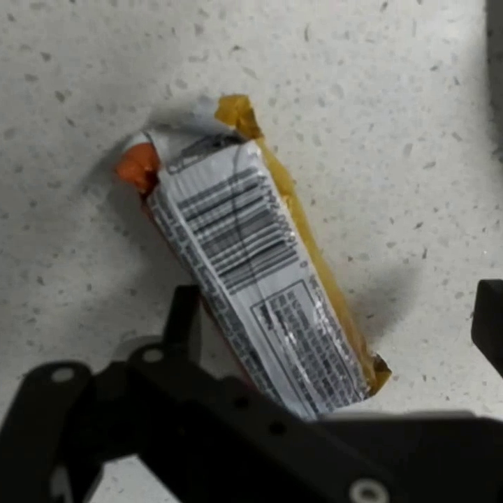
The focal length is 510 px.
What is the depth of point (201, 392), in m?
0.096
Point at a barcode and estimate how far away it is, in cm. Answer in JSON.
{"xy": [238, 226], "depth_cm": 14.8}
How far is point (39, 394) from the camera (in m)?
0.102
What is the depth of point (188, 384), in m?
0.103
